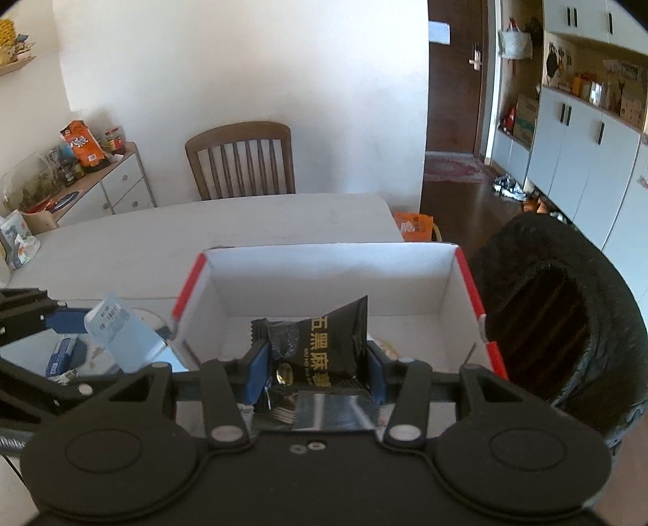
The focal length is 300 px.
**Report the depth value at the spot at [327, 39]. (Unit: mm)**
844 millimetres.

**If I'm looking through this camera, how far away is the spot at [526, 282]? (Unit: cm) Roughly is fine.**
46 centimetres.

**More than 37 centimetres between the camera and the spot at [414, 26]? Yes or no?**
Yes.

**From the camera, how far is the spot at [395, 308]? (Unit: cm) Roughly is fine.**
35 centimetres.

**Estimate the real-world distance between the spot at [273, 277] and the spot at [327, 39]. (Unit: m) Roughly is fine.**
1.01 metres.

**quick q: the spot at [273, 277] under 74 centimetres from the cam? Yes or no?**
Yes.

